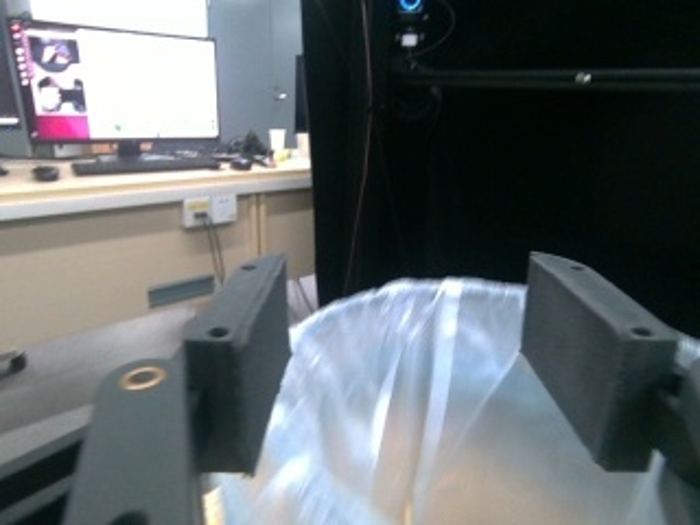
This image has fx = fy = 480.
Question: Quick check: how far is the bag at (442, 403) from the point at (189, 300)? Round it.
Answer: 1.3 m

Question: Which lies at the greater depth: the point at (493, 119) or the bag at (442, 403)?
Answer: the point at (493, 119)

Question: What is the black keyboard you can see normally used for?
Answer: Typing on a computer

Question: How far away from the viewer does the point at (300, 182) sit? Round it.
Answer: 1.7 m

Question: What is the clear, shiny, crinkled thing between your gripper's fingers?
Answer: It is a clear plastic bag lining a bin.

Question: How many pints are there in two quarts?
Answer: Four pints

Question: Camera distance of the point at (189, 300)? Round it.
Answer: 1.5 m

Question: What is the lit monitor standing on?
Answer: The monitor is standing on a desk.

